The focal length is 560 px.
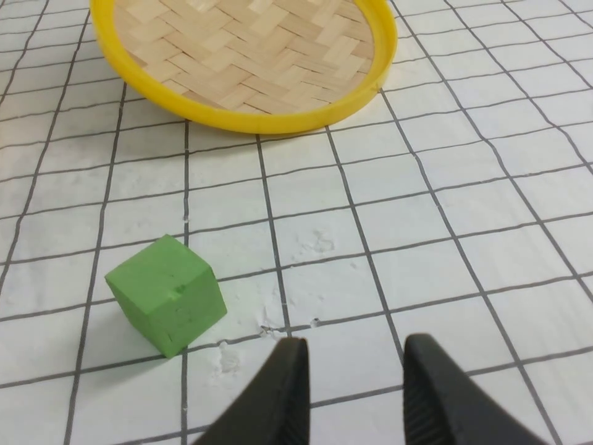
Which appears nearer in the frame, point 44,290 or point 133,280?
point 133,280

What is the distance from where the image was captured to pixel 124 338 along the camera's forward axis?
271 mm

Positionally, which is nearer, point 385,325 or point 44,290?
point 385,325

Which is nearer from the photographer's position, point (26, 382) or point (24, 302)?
point (26, 382)

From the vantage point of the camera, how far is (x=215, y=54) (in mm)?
417

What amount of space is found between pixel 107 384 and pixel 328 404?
9.9 centimetres

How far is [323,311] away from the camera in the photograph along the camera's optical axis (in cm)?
26.9

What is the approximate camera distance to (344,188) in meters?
0.334

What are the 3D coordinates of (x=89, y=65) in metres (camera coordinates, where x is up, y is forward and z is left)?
(0.131, 0.483, 0.172)

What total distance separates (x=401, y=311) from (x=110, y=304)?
0.145 m

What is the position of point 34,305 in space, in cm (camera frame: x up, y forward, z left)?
(-4.2, 29.2, 13.1)

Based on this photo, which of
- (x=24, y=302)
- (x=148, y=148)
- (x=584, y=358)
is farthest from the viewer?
(x=148, y=148)

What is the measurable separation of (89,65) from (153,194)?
19.4 cm

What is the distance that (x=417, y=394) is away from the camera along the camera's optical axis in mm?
99

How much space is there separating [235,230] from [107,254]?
7.0cm

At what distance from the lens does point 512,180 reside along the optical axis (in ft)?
1.063

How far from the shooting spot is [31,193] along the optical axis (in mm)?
362

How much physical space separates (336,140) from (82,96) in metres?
0.210

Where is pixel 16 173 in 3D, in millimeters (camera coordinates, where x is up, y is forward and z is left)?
(31, 380, 181)

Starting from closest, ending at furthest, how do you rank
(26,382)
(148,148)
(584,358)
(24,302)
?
(584,358)
(26,382)
(24,302)
(148,148)

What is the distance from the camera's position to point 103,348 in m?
0.268

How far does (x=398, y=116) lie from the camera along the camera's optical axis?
385 millimetres

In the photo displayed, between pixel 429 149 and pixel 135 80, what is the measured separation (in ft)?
0.628
